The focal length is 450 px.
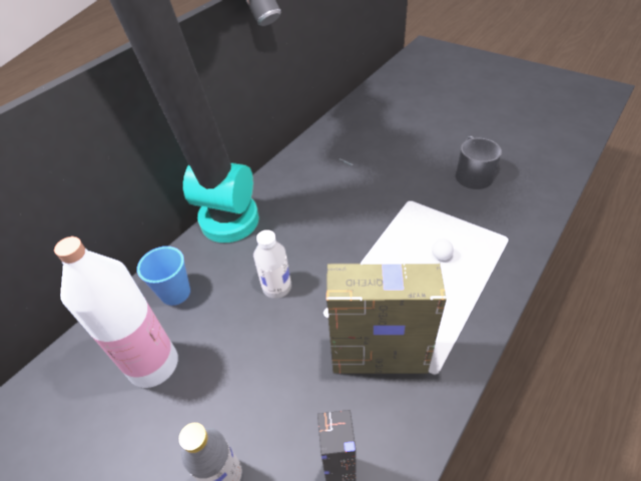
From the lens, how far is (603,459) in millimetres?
1209

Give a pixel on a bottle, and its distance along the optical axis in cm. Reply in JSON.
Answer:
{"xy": [208, 455], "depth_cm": 54.6}

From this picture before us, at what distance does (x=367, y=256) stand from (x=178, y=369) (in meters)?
0.413

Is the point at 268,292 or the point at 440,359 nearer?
the point at 440,359

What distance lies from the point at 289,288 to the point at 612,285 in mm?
1282

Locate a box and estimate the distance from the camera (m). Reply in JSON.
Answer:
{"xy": [338, 446], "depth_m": 0.507}

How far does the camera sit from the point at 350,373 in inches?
29.72

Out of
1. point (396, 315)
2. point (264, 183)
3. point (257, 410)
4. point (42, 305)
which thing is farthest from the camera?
point (264, 183)

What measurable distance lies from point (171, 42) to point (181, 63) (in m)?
0.035

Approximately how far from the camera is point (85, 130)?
2.549 feet

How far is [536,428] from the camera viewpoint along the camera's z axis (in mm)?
1272

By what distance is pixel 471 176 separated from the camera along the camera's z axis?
1.011m

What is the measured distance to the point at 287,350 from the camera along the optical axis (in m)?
0.790

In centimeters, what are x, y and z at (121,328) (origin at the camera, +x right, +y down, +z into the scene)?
(-27.8, 12.2, 63.3)

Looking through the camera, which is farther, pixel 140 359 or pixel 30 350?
pixel 30 350

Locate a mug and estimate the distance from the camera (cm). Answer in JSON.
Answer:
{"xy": [478, 169], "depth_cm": 99.1}

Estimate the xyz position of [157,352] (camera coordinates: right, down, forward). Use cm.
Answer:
(-25.8, 17.7, 71.8)

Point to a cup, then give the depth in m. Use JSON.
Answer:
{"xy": [162, 269], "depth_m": 0.873}

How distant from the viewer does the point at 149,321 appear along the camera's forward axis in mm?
682

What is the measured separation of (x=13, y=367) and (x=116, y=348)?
0.348 m

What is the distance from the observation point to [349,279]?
61.6 centimetres
